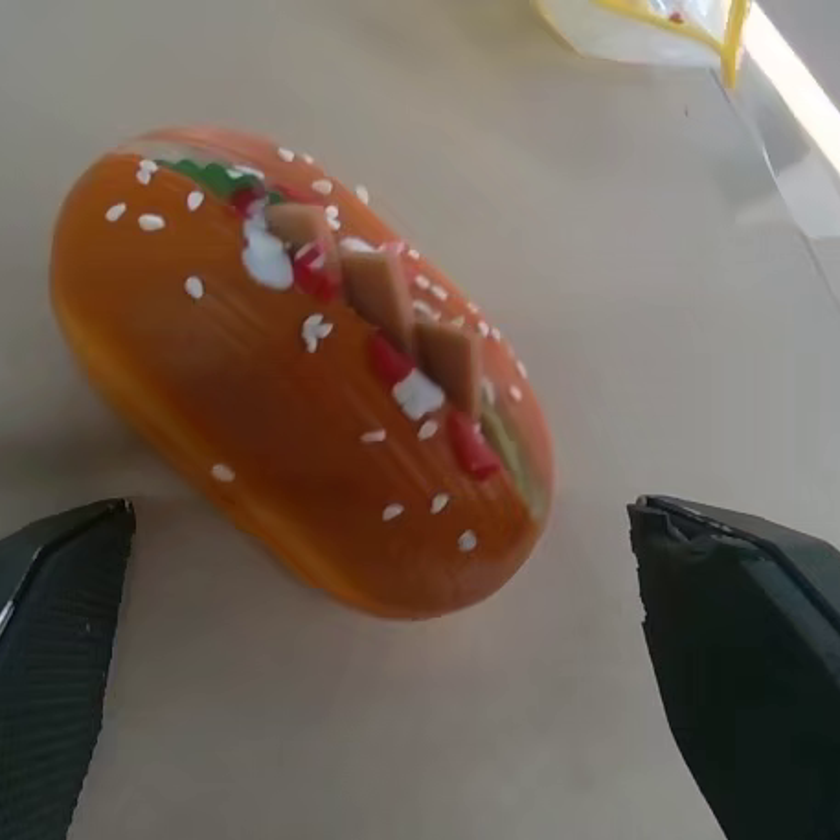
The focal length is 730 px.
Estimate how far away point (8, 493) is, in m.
0.10
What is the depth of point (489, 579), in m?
0.09
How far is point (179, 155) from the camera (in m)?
0.09
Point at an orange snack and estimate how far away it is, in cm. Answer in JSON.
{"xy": [210, 311], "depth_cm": 8.6}
